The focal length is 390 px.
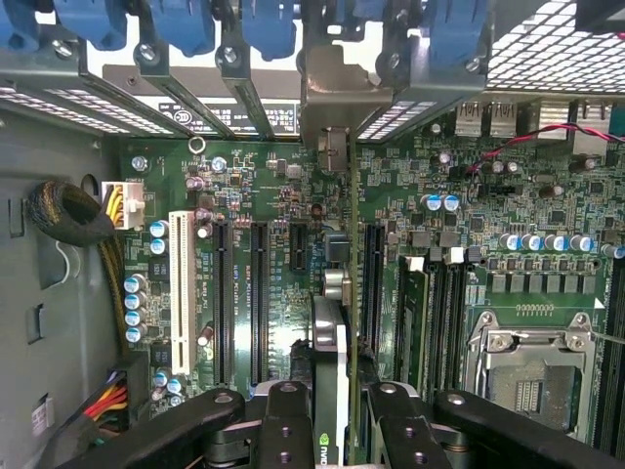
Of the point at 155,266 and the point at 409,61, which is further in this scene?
the point at 155,266

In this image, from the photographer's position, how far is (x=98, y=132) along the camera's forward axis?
181 millimetres

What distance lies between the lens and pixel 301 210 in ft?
0.685

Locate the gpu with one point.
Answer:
(331, 323)

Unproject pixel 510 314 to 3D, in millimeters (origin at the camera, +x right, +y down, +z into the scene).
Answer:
(113, 43, 218)

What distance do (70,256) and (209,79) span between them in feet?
0.357

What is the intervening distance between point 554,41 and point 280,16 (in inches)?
3.50

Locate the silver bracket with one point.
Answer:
(327,108)

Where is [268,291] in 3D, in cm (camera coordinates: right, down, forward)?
(-2.4, 2.9, 21.3)

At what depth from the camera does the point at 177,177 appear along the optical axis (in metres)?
0.205

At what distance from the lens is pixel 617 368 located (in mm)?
223

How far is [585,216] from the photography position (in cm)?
21.4

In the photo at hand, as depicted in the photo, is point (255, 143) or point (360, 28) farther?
point (255, 143)

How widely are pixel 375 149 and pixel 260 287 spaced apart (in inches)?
3.85

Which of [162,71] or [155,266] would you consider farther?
[155,266]

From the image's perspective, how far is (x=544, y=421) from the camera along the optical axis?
0.738 ft

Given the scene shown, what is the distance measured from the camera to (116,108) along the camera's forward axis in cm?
13.5

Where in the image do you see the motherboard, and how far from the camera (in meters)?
(263, 176), 0.206 meters

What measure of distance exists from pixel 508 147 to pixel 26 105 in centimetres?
21.6

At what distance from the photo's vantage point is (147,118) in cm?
15.3
